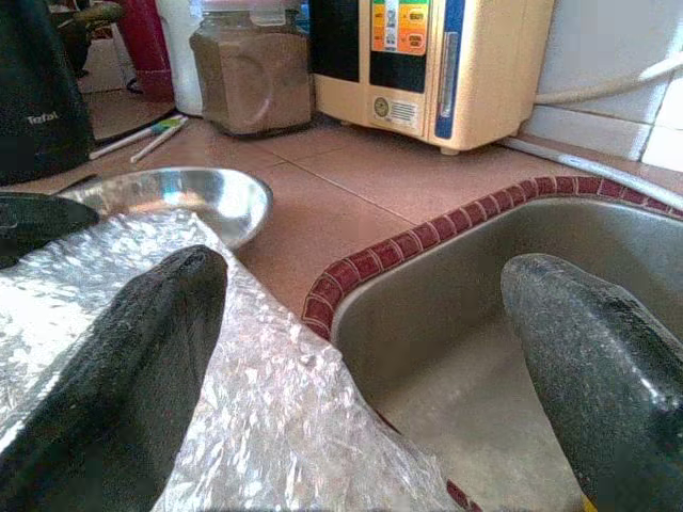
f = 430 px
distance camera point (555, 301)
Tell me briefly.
Roughly 7.8 centimetres from the viewpoint.

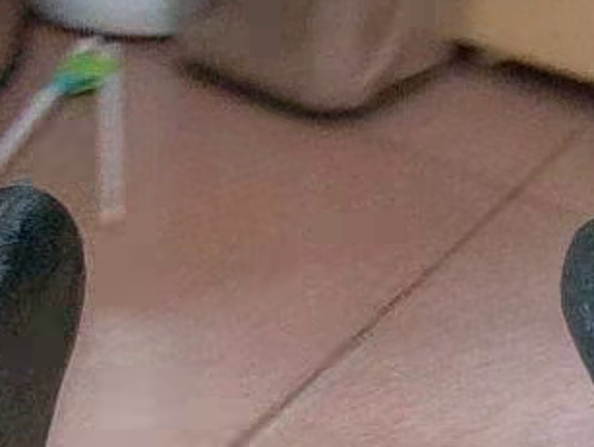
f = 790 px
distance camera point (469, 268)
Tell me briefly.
Roughly 26.8 centimetres from the viewpoint.

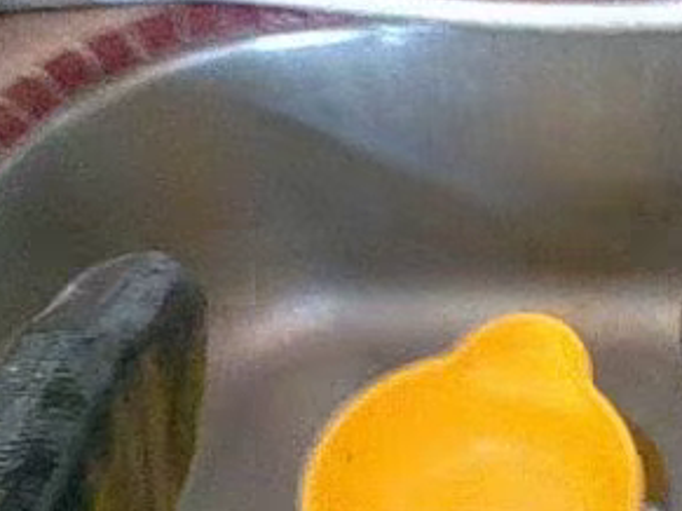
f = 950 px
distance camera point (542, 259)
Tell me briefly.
Roughly 36.6 centimetres from the viewpoint.

